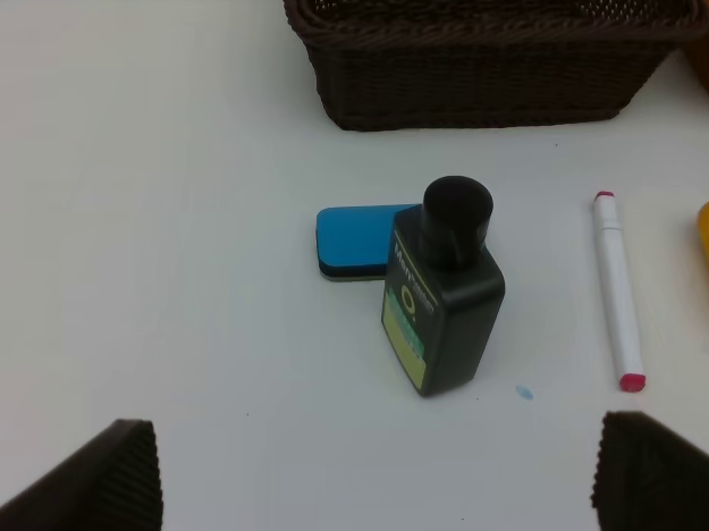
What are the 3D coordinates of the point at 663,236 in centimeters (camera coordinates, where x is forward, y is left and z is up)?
(48.3, -21.5, 2.0)

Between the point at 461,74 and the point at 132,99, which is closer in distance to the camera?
the point at 461,74

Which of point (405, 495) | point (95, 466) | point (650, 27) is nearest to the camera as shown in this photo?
point (95, 466)

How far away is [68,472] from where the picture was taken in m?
0.10

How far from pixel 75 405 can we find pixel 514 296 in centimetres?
27.2

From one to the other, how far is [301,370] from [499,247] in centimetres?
16.3

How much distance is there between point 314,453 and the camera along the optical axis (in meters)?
0.38

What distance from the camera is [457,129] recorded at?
534 mm

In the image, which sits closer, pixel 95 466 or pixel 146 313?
pixel 95 466

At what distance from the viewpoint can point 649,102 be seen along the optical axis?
567 mm

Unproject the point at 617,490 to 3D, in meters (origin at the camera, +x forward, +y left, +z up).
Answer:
(0.113, -0.043, -0.037)

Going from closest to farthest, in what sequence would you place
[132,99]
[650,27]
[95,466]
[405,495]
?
[95,466] → [405,495] → [650,27] → [132,99]

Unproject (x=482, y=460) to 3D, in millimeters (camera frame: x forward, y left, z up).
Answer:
(380, -71, -107)

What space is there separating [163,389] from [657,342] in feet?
0.99

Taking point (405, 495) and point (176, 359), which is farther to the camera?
point (176, 359)

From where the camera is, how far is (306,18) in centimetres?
43.7

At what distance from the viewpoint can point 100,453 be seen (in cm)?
10.4

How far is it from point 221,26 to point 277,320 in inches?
11.65

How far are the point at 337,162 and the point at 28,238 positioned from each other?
0.21 m

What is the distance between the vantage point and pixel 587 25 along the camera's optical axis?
0.44 meters

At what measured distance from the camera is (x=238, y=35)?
585 millimetres

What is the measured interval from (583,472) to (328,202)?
0.781 ft

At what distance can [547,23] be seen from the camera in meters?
0.44
